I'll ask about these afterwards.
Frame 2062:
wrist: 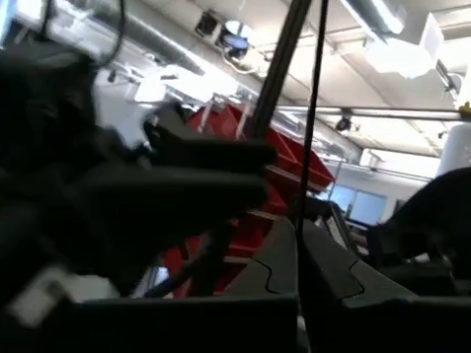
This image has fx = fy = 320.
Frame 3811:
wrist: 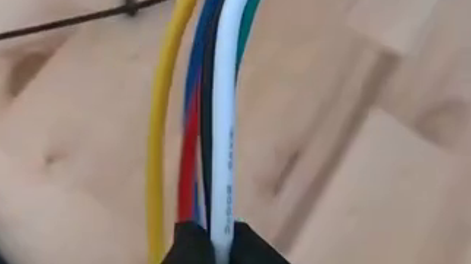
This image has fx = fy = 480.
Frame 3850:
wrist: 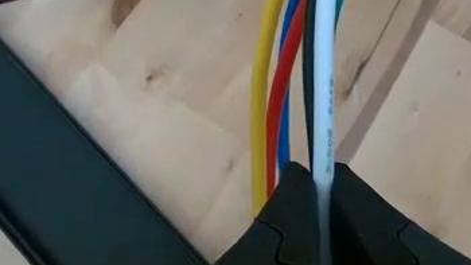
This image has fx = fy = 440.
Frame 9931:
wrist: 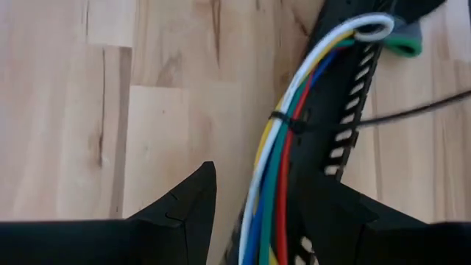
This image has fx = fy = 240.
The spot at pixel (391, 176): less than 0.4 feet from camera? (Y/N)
N

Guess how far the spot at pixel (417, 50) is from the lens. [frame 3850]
0.7 feet

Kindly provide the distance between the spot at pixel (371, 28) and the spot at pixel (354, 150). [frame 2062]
7.1 feet

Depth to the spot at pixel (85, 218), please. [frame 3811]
0.6 feet

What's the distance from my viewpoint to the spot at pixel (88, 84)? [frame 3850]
0.7 feet

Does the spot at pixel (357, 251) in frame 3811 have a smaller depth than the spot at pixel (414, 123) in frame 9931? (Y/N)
Y

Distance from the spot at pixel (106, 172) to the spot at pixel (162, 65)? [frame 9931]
0.3 feet

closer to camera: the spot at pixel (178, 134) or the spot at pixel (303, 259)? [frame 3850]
the spot at pixel (303, 259)

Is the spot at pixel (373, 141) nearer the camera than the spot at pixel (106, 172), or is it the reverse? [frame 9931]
the spot at pixel (106, 172)

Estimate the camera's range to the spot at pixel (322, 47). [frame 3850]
0.3 feet

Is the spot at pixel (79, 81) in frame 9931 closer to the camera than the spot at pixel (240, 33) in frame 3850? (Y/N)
Y

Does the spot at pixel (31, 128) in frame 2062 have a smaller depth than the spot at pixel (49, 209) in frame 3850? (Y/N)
Y

